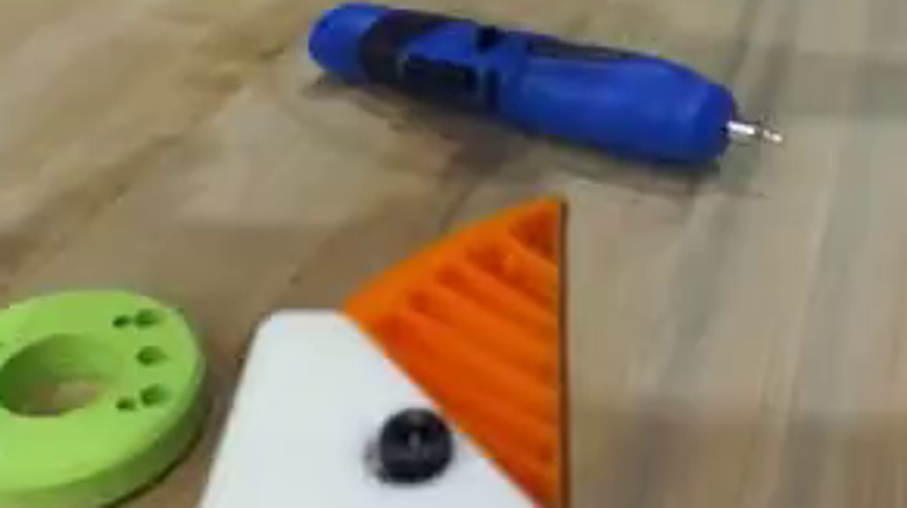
true width of the screwdriver at (x=615, y=101)	4 centimetres.
the screwdriver at (x=615, y=101) end-to-end length	22 centimetres.
camera proximity the lime-green disc vs the screwdriver at (x=615, y=101)	The lime-green disc.
